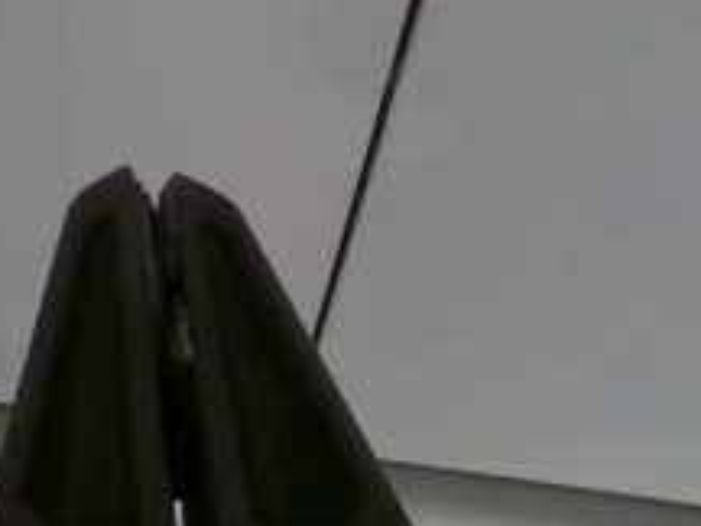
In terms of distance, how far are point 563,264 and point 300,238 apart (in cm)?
11.8

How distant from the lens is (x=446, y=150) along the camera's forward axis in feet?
1.51

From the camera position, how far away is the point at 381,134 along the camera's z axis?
456 mm

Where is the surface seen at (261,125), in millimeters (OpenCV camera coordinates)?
(-37, -57, 447)

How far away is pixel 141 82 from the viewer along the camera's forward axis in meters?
0.43

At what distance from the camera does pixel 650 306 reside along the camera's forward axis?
1.792 feet

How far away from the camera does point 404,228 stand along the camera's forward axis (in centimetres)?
50.4

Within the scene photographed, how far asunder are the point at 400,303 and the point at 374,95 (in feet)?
0.47

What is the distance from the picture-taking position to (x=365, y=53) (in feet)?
1.37

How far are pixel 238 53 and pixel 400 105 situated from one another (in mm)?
69

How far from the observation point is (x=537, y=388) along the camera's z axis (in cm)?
61.0

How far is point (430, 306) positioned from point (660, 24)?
0.19 metres

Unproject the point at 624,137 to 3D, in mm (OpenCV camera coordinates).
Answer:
(103, -49, 455)

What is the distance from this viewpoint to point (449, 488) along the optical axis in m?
0.79

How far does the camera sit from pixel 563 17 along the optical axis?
0.41 metres

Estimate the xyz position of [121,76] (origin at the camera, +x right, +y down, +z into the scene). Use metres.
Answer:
(-0.092, -0.075, 0.424)
